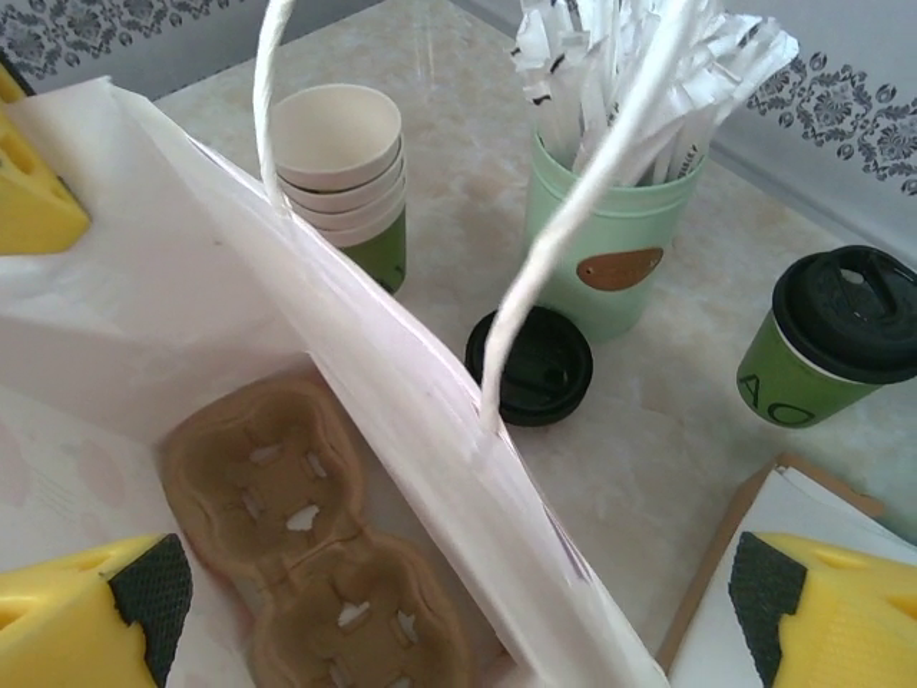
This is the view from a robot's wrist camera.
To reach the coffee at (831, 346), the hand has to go right.
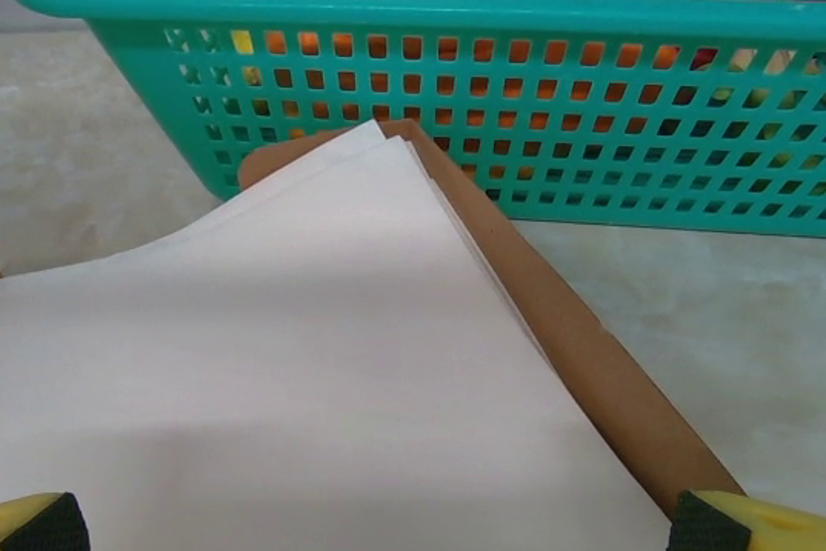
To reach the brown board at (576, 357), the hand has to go right.
